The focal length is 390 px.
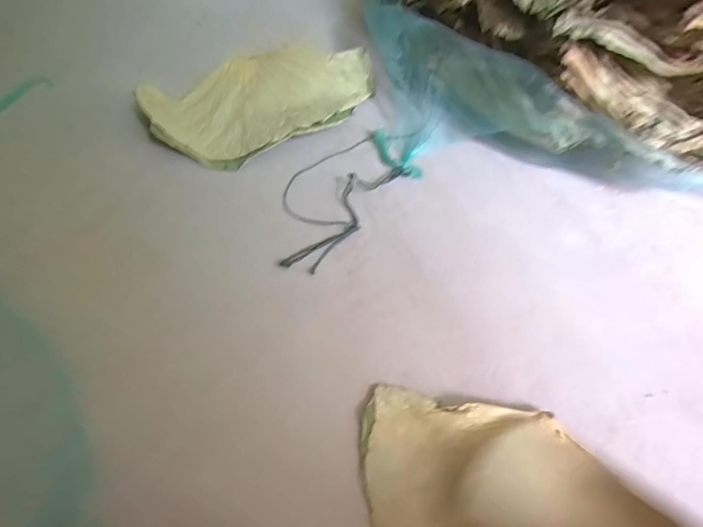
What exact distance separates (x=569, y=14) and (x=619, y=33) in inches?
2.78

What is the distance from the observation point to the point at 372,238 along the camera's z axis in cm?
63.8

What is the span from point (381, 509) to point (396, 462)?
50mm

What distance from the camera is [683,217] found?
649 mm

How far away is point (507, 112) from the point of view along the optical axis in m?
0.701

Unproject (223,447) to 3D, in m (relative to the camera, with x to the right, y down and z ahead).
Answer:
(-0.159, 0.229, 0.487)

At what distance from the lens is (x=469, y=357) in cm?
52.0

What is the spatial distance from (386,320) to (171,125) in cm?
55.7

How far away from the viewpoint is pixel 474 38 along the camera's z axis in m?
0.706

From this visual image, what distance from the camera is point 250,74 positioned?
2.846ft

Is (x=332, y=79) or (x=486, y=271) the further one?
(x=332, y=79)

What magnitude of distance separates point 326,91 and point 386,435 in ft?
2.365

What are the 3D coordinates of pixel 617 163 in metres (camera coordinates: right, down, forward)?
(0.437, -0.164, 0.641)

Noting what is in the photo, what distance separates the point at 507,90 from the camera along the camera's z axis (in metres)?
0.714

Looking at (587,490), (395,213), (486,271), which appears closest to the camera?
(587,490)

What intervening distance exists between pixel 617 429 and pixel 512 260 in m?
0.253

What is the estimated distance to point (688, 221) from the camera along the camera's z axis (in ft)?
2.112

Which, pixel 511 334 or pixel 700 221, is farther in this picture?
pixel 700 221

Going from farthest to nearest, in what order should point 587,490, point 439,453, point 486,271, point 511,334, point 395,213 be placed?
point 395,213
point 486,271
point 511,334
point 439,453
point 587,490

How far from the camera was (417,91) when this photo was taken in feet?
2.589

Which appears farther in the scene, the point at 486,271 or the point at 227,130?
the point at 227,130

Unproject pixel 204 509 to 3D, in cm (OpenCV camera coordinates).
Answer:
(-16.9, 28.3, 44.8)

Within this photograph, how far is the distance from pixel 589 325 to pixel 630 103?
33.2 centimetres
